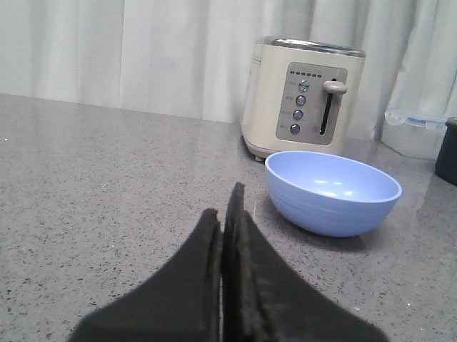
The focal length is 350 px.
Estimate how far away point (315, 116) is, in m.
0.50
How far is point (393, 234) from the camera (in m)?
0.37
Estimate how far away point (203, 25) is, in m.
0.71
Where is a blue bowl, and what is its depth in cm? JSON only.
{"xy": [345, 192], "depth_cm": 40.4}
